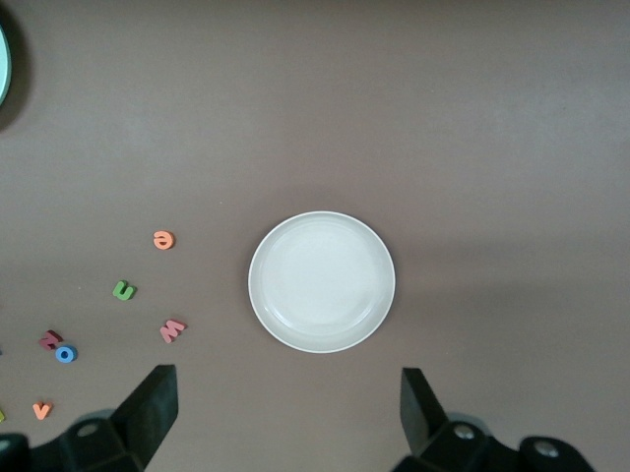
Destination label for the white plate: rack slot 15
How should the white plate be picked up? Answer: Grip it gently by the rim
Camera distance of the point at (x=135, y=326), in millimetres? A rough figure will do. Number only. Answer: 547
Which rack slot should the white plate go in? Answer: Slot 15
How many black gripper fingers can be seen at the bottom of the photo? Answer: There are two black gripper fingers.
If I'm looking through this camera, how far away is the empty beige plate near (x=322, y=281), in millimetres? A rough figure will do. Number only. Answer: 533
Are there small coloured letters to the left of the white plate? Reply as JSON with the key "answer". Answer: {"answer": "yes"}
